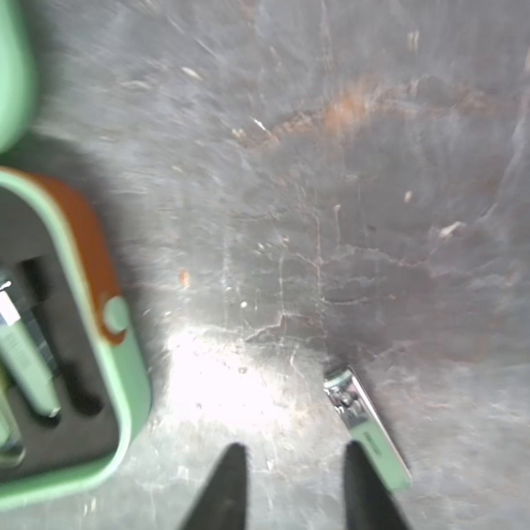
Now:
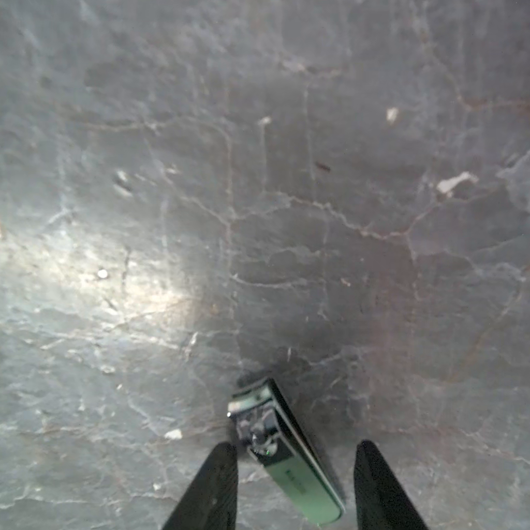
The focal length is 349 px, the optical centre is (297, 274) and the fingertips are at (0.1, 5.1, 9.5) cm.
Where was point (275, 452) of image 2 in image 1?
[357, 414]
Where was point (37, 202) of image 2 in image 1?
[210, 264]
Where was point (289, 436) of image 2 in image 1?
[366, 406]
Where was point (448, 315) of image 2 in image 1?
[463, 313]
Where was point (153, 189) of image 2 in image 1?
[275, 251]
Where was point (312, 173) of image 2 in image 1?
[366, 232]
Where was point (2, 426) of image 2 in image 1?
[170, 417]
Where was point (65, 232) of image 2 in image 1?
[224, 281]
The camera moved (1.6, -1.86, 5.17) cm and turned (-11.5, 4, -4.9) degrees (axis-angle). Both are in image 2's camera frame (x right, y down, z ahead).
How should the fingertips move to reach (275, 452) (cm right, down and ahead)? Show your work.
Match in image 1: (357, 414)
Lens distortion: small
With the camera's turn undone = (357, 414) rotated by (11.5, -4, 4.9) degrees = (321, 340)
Parallax in y = 340 - 452 = -112 px
Pixels from centre = 340 - 274 = 66 px
Depth = (focal length × move down - pixels from centre × move ahead) / parallax = (349 × (-1.86) - 66 × 5.17) / (-112) = (-649.14 - 341.22) / (-112) = -990.36 / (-112) = 8.8 cm
Right of the camera ≈ -0.5 cm
Down from the camera ≈ 4.2 cm
From the fingertips = (right, down, depth) - fingertips = (-0.5, 4.2, 8.8) - (0.1, 5.1, 9.5) = (-0.6, -0.9, -0.7) cm
Is that point where the fingertips would close? maybe
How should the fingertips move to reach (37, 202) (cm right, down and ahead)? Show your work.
Match in image 1: (210, 264)
Lens distortion: small
With the camera's turn undone = (210, 264) rotated by (11.5, -4, 4.9) degrees = (185, 183)
Parallax in x = 185 - 37 = 148 px
Pixels from centre = 185 - 297 = -112 px
Depth = (focal length × move right - pixels from centre × move ahead) / parallax = (349 × 1.6 - (-112) × 5.17) / 148 = (558.4 - (-579.04)) / 148 = 1137.44 / 148 = 7.7 cm
Right of the camera = (x - centre x) × depth / focal length = (37 - 297) × 7.7 / 349 = -5.7 cm
Down from the camera = (y - centre y) × depth / focal length = (202 - 274) × 7.7 / 349 = -1.6 cm
From the fingertips = (right, down, depth) - fingertips = (-5.7, -1.6, 7.7) - (0.1, 5.1, 9.5) = (-5.8, -6.7, -1.8) cm
Is that point where the fingertips would close? no
